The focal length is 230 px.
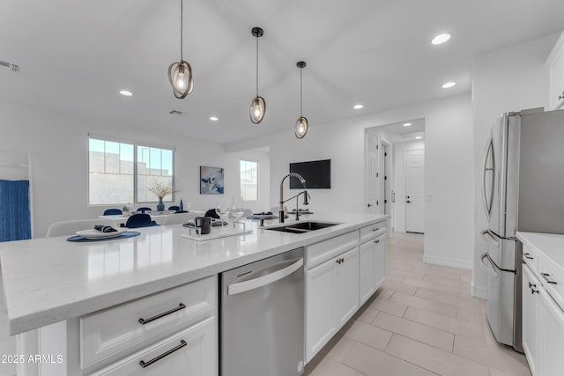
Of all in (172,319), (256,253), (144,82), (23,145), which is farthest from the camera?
(23,145)

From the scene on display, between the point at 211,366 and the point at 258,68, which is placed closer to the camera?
the point at 211,366

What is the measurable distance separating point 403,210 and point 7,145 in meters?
8.69

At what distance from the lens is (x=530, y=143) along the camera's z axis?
5.51 ft

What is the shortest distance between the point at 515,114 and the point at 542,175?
1.55 ft

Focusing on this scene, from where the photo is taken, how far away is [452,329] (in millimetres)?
2010

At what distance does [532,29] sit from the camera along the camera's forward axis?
2.24 meters

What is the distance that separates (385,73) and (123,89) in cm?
370

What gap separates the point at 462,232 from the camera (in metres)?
3.57

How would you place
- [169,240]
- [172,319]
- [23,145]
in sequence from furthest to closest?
[23,145]
[169,240]
[172,319]

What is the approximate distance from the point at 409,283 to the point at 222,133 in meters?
5.10

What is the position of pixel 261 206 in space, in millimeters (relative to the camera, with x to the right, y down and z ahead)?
(-766, 684, 8633)

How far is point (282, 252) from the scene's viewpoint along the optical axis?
4.16 feet

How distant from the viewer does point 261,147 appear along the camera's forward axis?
653 centimetres

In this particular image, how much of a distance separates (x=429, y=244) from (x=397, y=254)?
0.67 meters

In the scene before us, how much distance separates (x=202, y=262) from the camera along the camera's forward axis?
3.05 feet

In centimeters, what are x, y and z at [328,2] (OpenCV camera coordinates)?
(37, -149, 188)

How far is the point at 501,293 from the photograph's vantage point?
1775 mm

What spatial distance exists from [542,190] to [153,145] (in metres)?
6.55

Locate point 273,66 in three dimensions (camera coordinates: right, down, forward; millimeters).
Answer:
(-101, -1470, 2822)

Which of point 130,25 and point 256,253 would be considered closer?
point 256,253

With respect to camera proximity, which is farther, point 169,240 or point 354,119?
point 354,119

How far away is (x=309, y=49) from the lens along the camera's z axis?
2494 mm
